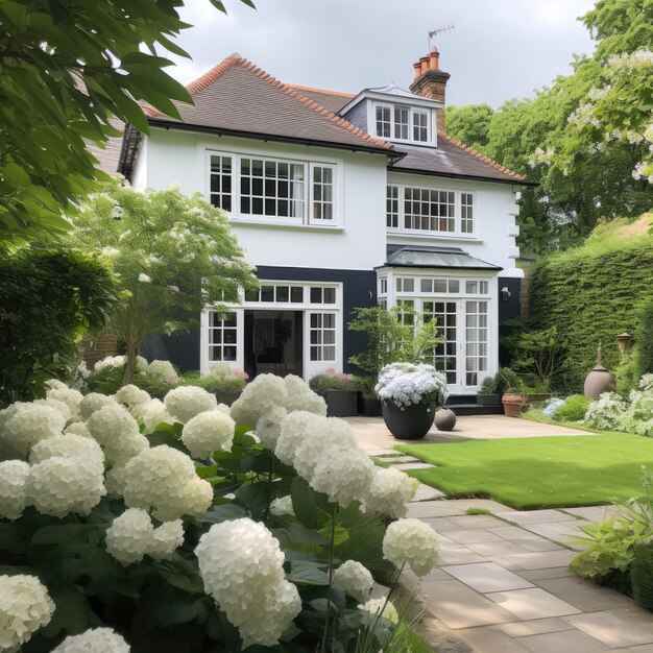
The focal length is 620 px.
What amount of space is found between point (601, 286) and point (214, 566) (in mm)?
13516

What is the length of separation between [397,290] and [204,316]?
13.1ft

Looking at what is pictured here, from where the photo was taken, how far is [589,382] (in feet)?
39.4

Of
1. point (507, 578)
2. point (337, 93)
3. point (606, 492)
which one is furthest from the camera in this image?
point (337, 93)

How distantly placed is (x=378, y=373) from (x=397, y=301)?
169 cm

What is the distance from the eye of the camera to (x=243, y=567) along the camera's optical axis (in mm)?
1024

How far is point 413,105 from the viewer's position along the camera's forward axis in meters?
15.1

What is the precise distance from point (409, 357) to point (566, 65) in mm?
16247

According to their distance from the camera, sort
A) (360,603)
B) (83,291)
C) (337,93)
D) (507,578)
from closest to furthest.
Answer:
(360,603)
(83,291)
(507,578)
(337,93)

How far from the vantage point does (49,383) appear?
252 centimetres

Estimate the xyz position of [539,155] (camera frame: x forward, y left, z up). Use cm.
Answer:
(562, -192, 154)

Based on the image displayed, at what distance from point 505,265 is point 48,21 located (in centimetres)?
1433

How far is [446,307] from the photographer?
1357cm

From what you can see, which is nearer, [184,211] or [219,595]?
[219,595]

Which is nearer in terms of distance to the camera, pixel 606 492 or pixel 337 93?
pixel 606 492

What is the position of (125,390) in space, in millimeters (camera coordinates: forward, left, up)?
(2527, 814, -260)

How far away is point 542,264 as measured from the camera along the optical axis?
14625mm

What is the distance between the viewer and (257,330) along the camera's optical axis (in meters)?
18.8

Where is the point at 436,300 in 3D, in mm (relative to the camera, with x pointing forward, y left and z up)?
(13398, -2364, 549)

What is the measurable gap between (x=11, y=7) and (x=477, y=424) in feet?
35.2

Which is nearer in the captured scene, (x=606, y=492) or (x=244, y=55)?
(x=606, y=492)

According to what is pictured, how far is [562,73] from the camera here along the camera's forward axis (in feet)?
76.5

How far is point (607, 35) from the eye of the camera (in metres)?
20.4
